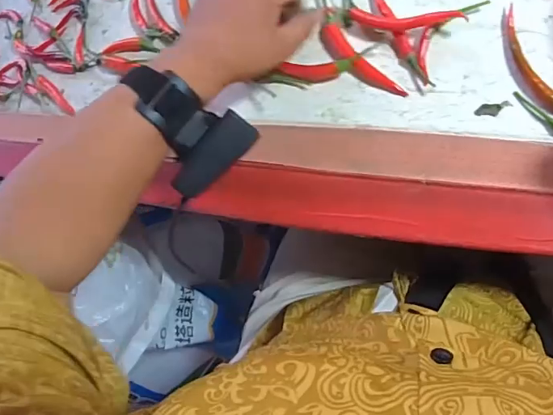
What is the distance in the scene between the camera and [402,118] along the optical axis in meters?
0.360

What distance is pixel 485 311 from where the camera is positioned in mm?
370

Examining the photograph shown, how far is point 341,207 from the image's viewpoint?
35.7 centimetres

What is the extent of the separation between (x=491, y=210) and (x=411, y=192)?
5.8cm

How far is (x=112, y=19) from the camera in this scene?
0.485 m

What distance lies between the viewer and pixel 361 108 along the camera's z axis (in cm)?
37.3

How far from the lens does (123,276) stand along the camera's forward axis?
53.6 cm

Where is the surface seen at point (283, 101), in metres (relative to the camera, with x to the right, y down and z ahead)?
(0.005, -0.086, 0.398)

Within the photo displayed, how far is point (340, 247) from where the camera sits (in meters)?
0.516

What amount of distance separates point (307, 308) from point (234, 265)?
1.116ft

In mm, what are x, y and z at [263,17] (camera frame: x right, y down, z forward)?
(-11, -132, 331)

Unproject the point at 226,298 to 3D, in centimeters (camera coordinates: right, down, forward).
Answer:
(-7.8, 13.9, 75.6)

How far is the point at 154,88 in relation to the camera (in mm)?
313

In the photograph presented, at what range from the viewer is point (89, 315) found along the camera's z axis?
49.8cm
